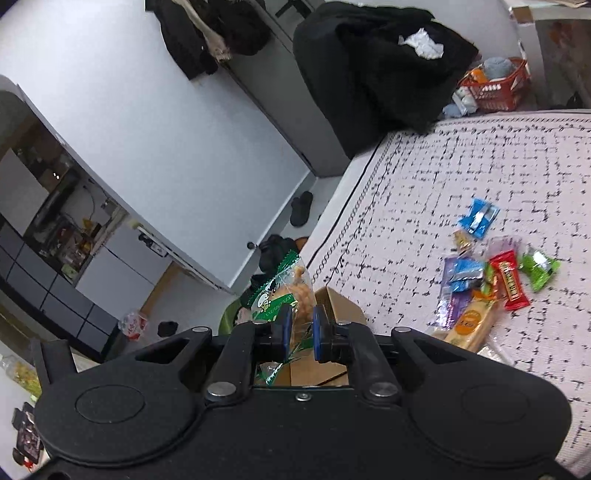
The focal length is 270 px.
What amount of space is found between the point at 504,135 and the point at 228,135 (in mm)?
1282

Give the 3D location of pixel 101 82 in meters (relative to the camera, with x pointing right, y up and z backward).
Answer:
(-0.945, 0.755, -0.857)

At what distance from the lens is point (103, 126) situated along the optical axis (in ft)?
3.01

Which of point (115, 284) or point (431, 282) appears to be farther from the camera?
point (115, 284)

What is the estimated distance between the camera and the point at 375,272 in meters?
0.41

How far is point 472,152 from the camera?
1.338 feet

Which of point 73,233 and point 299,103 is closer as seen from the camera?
point 299,103

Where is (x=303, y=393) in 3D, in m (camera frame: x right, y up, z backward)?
(0.000, -0.035, -0.058)

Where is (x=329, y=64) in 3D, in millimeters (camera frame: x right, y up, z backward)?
(56, 383, -499)

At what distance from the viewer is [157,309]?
6.561 feet

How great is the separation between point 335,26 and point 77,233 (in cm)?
268.2

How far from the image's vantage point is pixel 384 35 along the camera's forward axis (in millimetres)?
496

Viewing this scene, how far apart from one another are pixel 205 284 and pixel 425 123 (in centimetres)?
161.3

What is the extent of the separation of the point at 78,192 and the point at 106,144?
1.65m

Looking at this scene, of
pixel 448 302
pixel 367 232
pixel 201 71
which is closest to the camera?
pixel 448 302

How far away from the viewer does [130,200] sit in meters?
1.05

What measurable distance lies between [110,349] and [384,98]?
3096 mm

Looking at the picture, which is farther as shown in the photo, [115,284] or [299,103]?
[115,284]

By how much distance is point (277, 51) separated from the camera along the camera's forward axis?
40.87 inches

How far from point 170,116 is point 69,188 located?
5.632 feet

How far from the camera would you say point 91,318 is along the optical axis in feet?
6.82

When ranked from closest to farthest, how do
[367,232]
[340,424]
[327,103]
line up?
[340,424] → [367,232] → [327,103]

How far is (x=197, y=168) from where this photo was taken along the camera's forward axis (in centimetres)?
124.8
